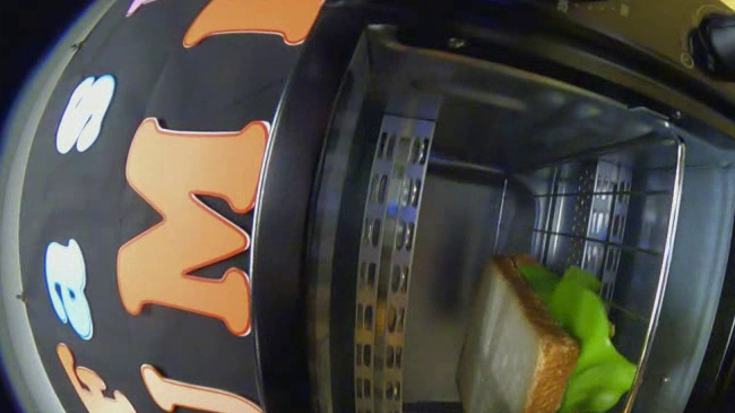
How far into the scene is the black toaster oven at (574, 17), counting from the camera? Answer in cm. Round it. 7 cm
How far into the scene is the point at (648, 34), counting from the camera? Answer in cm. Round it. 7 cm
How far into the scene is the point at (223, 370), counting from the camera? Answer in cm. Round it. 58 cm
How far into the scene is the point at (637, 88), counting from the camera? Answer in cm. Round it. 8 cm
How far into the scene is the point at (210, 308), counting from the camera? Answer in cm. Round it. 57 cm
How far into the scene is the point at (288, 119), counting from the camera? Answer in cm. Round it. 9 cm
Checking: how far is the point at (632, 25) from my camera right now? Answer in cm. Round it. 7 cm
